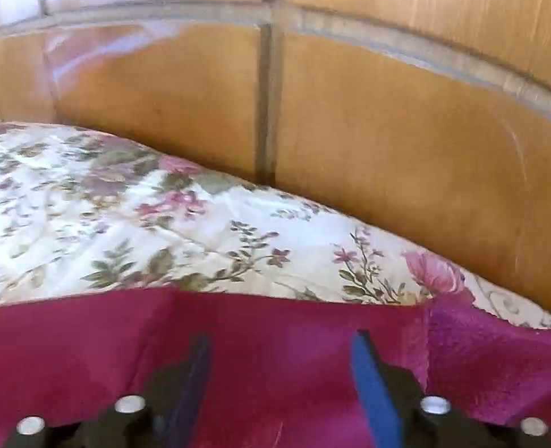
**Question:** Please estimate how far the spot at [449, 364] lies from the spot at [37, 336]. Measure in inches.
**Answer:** 8.8 inches

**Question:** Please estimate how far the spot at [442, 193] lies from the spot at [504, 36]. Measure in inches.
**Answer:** 5.9 inches

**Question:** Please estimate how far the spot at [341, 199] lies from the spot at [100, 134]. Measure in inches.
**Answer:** 10.9 inches

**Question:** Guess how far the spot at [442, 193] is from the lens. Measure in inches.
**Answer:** 11.3 inches

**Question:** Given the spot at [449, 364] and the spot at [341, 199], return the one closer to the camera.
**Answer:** The spot at [449, 364]

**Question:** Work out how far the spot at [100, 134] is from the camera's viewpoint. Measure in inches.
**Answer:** 14.0 inches

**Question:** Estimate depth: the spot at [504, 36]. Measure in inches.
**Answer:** 7.3 inches

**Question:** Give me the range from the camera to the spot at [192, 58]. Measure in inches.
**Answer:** 13.1 inches

